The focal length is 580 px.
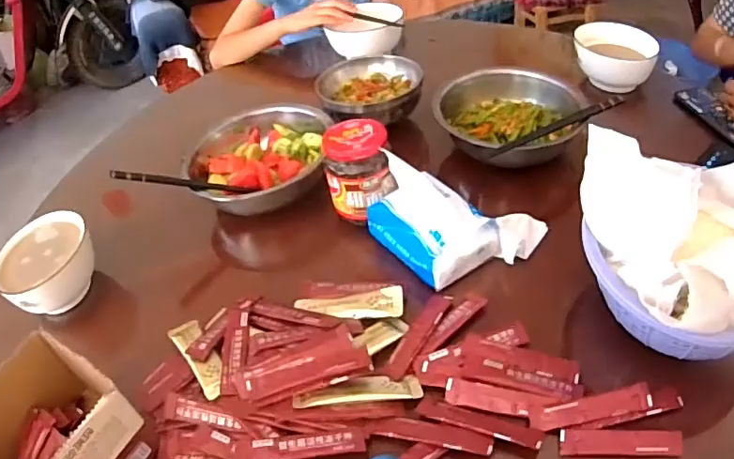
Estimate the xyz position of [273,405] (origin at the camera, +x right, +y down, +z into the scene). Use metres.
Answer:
(-0.083, 0.156, 0.487)

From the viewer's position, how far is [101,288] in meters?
0.710

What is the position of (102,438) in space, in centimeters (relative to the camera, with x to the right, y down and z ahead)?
(-22.5, 17.4, 42.5)

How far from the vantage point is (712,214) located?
0.451m

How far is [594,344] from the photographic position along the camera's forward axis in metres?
0.601

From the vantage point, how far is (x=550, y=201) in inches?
28.57

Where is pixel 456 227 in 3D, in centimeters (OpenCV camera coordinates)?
(9.1, -0.3, 57.8)

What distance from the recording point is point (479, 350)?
1.694ft

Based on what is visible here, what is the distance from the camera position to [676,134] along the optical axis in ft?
2.399

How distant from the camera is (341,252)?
75.2 centimetres

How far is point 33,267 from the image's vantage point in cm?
62.6

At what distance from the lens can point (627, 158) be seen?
509mm
